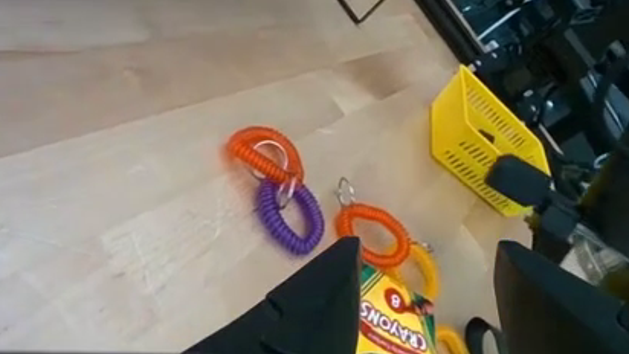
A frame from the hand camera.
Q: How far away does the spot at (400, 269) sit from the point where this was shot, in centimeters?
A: Around 35.1 centimeters.
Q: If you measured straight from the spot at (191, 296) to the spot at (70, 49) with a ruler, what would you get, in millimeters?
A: roughly 147 millimeters
